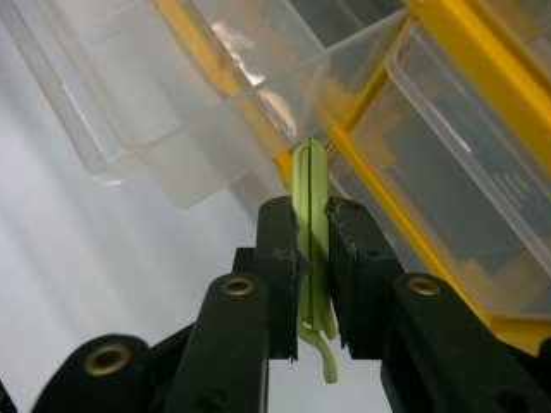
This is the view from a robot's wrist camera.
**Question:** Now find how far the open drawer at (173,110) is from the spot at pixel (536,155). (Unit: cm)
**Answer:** About 28.0 cm apart.

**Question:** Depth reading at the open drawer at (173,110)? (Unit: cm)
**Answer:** Its depth is about 32.2 cm.

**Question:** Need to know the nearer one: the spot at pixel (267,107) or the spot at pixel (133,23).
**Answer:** I'd say the spot at pixel (267,107).

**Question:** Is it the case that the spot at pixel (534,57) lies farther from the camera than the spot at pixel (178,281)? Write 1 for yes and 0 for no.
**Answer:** 0

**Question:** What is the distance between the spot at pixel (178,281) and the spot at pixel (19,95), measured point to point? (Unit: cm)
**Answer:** My estimate is 20.6 cm.

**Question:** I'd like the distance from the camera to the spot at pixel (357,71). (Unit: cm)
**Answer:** It's about 14.5 cm away.

